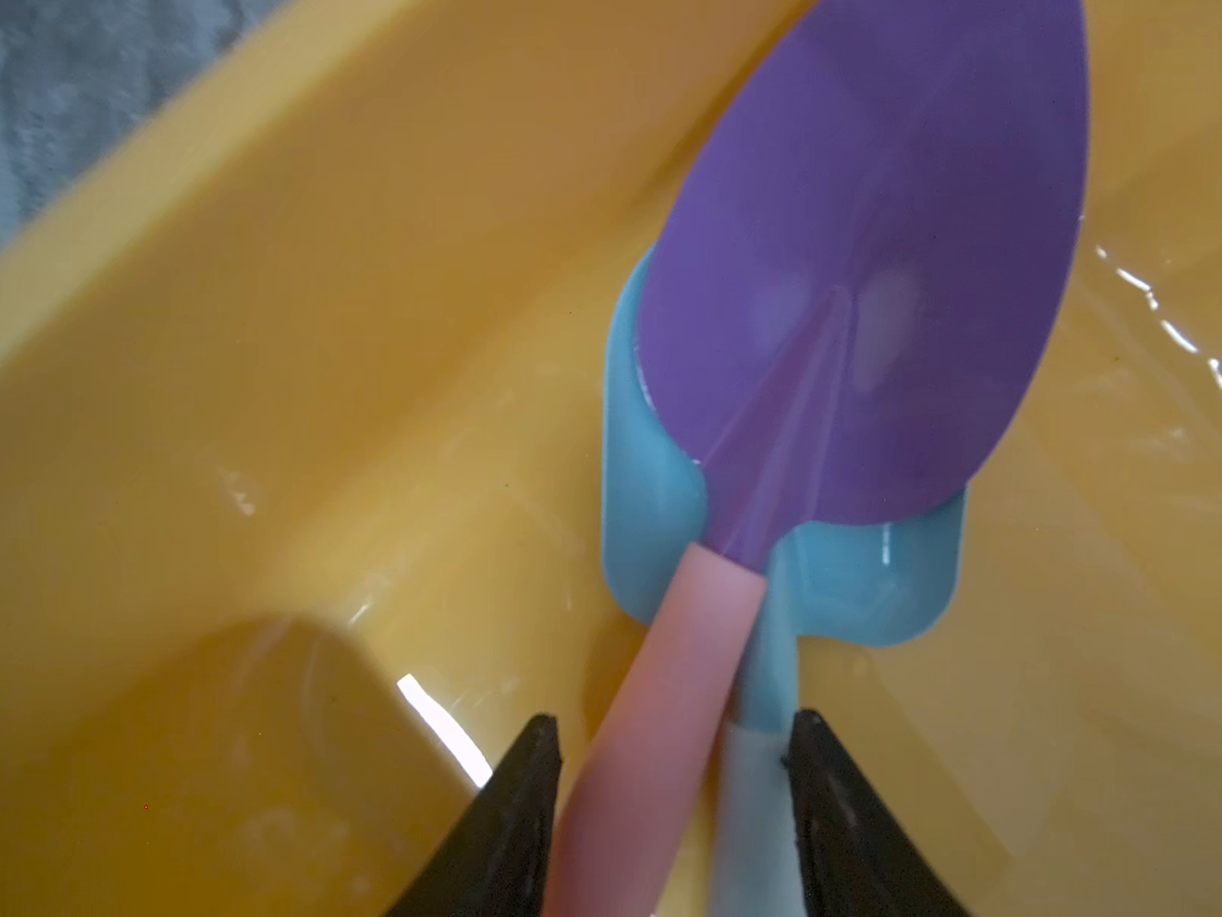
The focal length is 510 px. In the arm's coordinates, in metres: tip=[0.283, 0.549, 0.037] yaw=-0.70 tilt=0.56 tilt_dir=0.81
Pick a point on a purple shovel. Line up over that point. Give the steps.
Purple shovel: pixel (857, 278)
Going straight down, the gripper lands at: (690, 747)
Error right in the picture ≈ 0.031 m
Error up in the picture ≈ 0.081 m
Picture right, in the arm's axes = (cos(yaw), sin(yaw)) = (cos(-0.70), sin(-0.70)) = (0.765, -0.644)
Picture up, in the arm's axes = (-sin(yaw), cos(yaw)) = (0.644, 0.765)
Move = error right * picture right + error up * picture up = 0.031 * (0.765, -0.644) + 0.081 * (0.644, 0.765) = (0.076, 0.042) m
Target = tip + move = (0.283, 0.549) + (0.076, 0.042) = (0.359, 0.591) m
Distance to move = sqrt(0.076^2 + 0.042^2) = 0.087 m
Lined up to begin with (within 0.02 m)? 0.087 >= 0.02, so no
